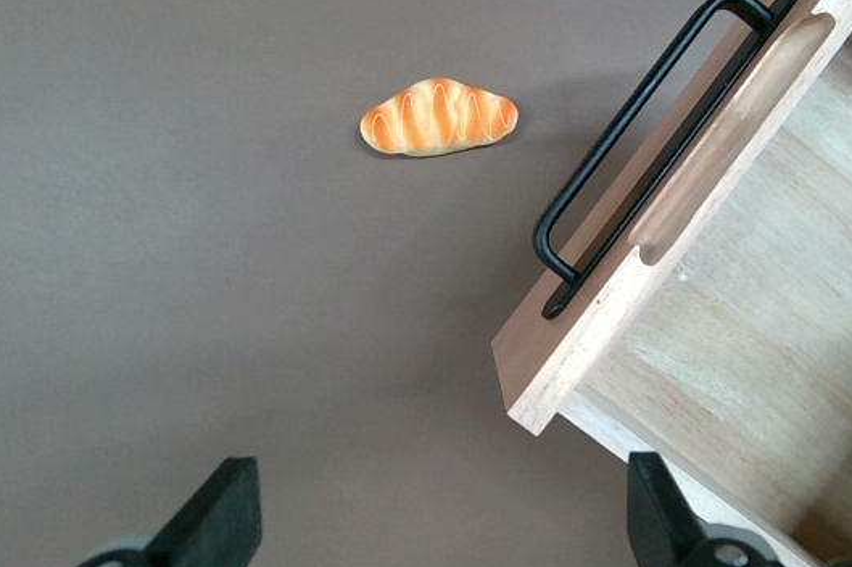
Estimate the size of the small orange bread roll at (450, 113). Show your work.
Physical size ≈ 12.9 cm
Edges: (360, 132), (509, 101)
Size in the image = √((509 − 360)² + (132 − 101)²) = 152 px
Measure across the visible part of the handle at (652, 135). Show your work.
Physical size ≈ 3.7 cm
Edges: (619, 110), (680, 157)
Size in the image = √((680 − 619)² + (157 − 110)²) = 77 px
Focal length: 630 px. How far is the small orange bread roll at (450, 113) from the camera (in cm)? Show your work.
Depth = focal length × physical size ÷ size in the image = 630 × 12.9 ÷ 152 = 53.5 cm
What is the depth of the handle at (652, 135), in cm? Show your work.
Depth = focal length × physical size ÷ size in the image = 630 × 3.7 ÷ 77 = 30.3 cm
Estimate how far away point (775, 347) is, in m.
0.377
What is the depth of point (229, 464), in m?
0.140
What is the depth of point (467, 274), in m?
0.556
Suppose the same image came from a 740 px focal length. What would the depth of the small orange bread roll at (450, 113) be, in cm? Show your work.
Depth = focal length × physical size ÷ size in the image = 740 × 12.9 ÷ 152 = 62.8 cm
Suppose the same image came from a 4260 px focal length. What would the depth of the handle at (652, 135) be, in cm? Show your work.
Depth = focal length × physical size ÷ size in the image = 4260 × 3.7 ÷ 77 = 204.7 cm
